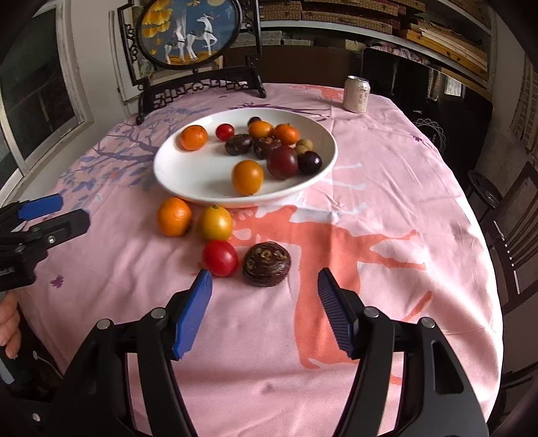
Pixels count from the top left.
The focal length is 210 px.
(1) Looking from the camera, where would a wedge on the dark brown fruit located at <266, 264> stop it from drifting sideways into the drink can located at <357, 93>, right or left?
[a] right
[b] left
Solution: a
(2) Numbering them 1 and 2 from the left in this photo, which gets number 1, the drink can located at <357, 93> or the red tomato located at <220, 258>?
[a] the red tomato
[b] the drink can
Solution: a
